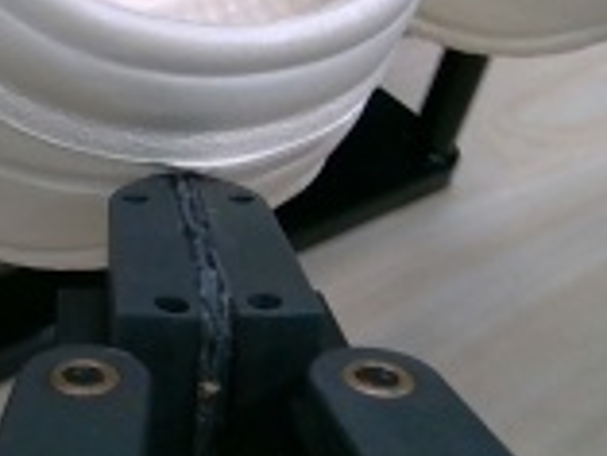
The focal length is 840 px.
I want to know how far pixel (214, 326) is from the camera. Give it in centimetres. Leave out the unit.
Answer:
8.1
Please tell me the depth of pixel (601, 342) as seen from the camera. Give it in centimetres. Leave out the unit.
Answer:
30.0
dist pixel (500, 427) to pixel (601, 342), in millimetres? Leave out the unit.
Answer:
56
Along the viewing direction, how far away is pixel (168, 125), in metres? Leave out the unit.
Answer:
0.110
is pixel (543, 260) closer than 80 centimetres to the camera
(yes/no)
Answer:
yes
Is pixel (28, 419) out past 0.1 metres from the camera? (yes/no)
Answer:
no
